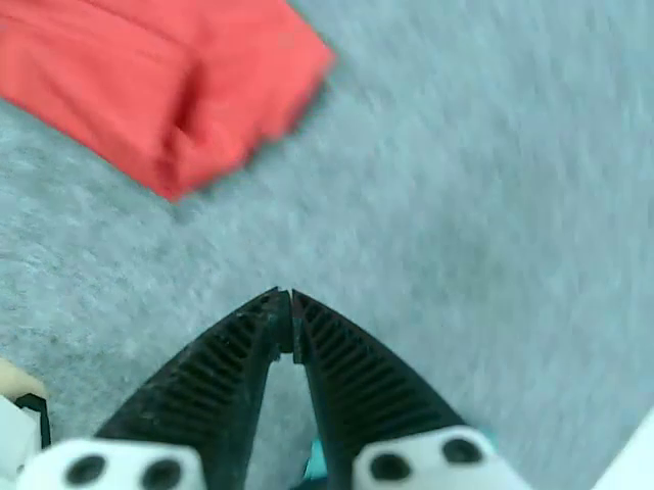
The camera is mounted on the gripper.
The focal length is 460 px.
closest between the spot at (531, 291) and the spot at (366, 49):
the spot at (366, 49)
the spot at (641, 304) camera depth:
36.7cm
distance from the spot at (373, 163) to the spot at (520, 65):
11.4cm
camera-to-spot at (493, 443) distance:
36.2cm
straight-line distance the spot at (493, 443) to the spot at (641, 304):
16.0cm
the spot at (520, 65) depth from viewpoint:
29.4cm
the spot at (373, 163) depth (from camera):
28.5cm
distance camera to the spot at (519, 103):
30.0cm
